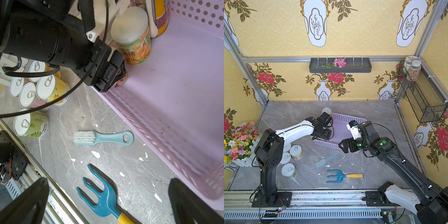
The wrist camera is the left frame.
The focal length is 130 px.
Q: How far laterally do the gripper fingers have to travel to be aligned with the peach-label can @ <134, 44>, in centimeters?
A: 5.6 to the right
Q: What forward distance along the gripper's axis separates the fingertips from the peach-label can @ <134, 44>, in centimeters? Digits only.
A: 22.3
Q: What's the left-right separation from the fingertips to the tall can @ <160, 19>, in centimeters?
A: 11.7 to the right
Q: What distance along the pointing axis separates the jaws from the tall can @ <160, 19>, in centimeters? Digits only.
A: 26.5
